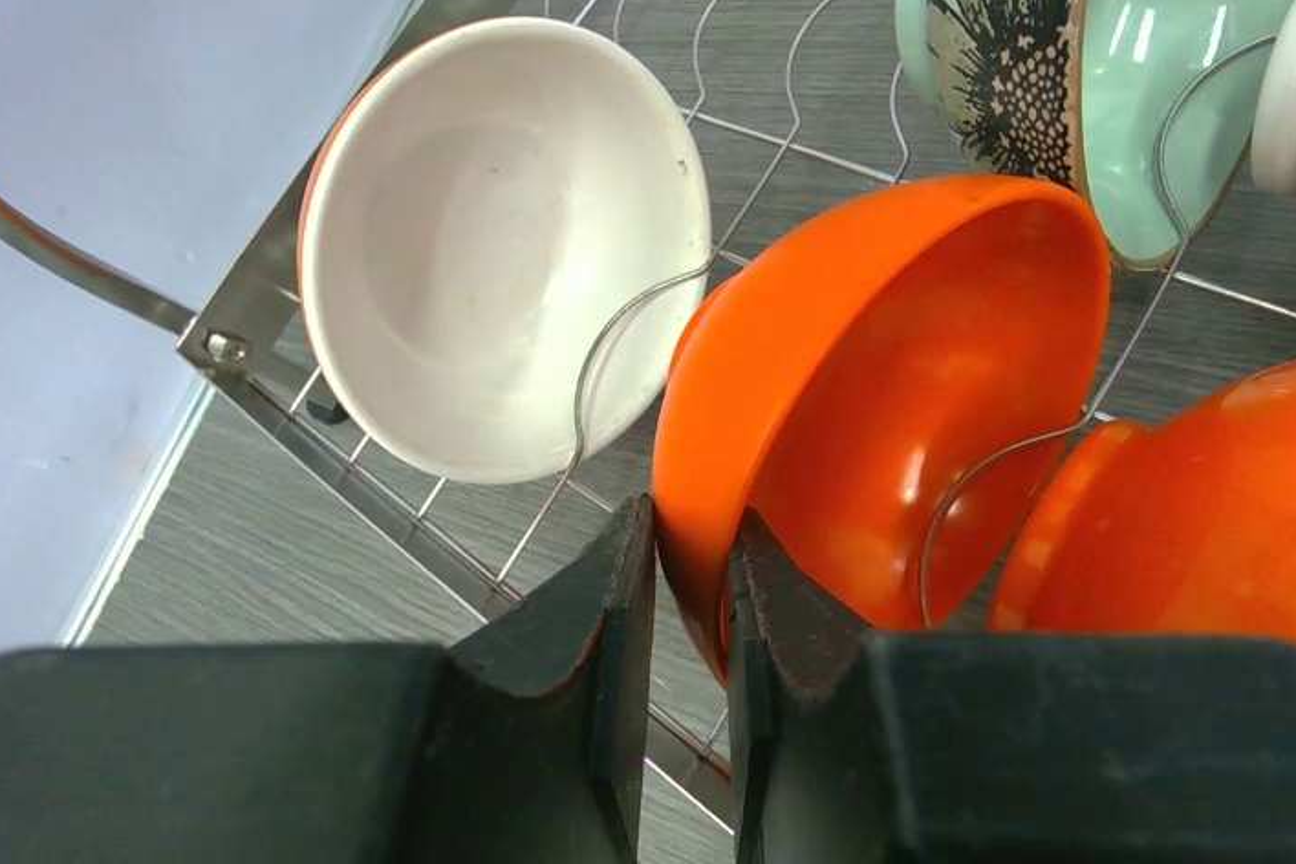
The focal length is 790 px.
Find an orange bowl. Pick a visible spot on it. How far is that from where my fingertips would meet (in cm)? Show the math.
Where the fingertips would meet: pixel (685, 524), depth ≈ 14.9 cm
Orange bowl: pixel (890, 352), depth ≈ 16.8 cm
Forward = object depth - fingertip depth = 16.8 - 14.9 = 1.9 cm
Right of the fingertips ≈ 4.3 cm
Down from the fingertips ≈ -3.4 cm
Total distance = sqrt(forward^2 + right^2 + down^2) = sqrt(1.9^2 + 4.3^2 + (-3.4)^2) = 5.8 cm
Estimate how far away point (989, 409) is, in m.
0.178
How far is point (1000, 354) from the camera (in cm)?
17.2
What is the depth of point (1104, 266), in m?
0.153
